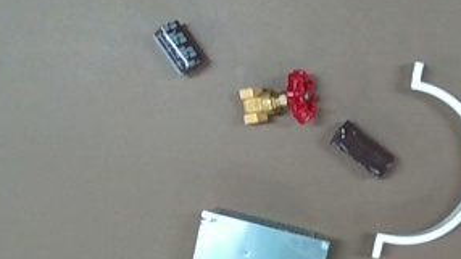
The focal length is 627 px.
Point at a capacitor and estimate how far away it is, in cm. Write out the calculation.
Position in the image: (362, 147)
Opposite edges: (339, 130), (387, 168)
Size in the image = sqrt((387 - 339)^2 + (168 - 130)^2) = 61 px
Physical size: about 6.0 cm
Depth = focal length * physical size / size in the image = 627 * 6.0 / 61 = 61.7 cm
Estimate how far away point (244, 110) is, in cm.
63.5
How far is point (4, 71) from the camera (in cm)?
64.0
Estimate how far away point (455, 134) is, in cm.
62.9
